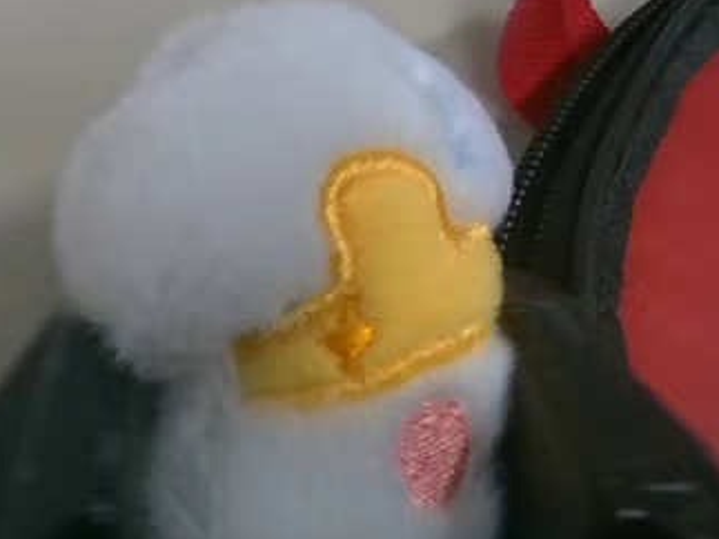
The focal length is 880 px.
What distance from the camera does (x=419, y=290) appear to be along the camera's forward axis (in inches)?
2.93

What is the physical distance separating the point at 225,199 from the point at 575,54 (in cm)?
8.5

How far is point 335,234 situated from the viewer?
0.234ft

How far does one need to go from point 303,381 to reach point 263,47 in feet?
0.097

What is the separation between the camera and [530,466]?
74 millimetres

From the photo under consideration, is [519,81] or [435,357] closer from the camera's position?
[435,357]

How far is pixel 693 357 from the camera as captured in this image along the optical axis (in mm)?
123

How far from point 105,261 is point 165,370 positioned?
1.1cm

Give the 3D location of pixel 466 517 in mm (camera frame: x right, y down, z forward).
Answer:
(8, 20, 74)

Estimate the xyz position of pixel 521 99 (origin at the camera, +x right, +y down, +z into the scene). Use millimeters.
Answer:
(25, -27, 141)

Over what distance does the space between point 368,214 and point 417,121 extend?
0.011 meters

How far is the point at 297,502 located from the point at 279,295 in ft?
0.053

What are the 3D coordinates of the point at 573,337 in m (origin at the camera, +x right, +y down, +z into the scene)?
(0.019, 0.006, 0.083)

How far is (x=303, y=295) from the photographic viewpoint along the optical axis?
7.1cm

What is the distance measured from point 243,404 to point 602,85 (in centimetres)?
8.0

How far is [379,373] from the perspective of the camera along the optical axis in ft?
0.235

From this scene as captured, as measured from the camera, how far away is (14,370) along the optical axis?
7.0 cm

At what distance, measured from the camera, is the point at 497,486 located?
2.97 inches

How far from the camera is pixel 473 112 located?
88 mm

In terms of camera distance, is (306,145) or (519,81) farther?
(519,81)

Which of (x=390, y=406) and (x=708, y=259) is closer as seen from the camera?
(x=390, y=406)
